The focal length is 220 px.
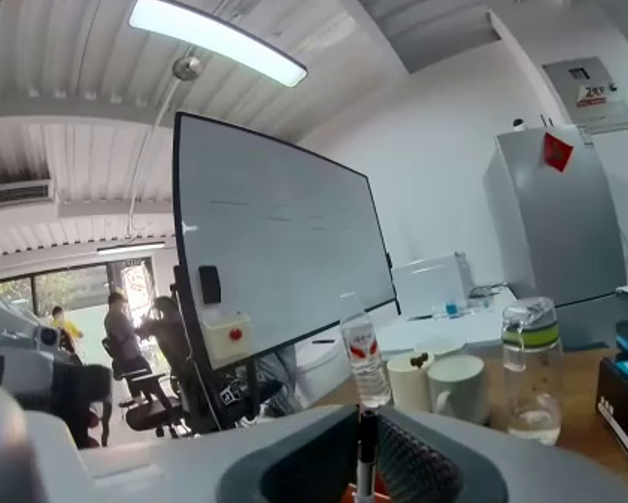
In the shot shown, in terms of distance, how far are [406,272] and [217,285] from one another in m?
0.768

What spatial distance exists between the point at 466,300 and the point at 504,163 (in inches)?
27.81

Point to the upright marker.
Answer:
[366,457]

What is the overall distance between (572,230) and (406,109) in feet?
5.832

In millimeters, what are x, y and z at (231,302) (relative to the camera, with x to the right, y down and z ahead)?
(-269, 155, 718)

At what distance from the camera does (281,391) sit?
4.599 feet

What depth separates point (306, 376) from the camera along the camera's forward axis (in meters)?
1.782

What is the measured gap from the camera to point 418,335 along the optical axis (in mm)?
694

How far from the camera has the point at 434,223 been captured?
165.2 cm

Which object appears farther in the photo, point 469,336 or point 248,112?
point 248,112

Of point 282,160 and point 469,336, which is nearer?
point 469,336

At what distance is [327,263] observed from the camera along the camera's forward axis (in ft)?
3.597

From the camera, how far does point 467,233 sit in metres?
1.458

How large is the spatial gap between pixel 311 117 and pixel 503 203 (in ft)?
8.034

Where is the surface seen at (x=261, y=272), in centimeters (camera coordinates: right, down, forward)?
(-19.1, 7.3, 83.1)

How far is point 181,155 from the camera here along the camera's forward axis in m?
0.757

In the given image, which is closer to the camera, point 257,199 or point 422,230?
point 257,199

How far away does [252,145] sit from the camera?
0.995m
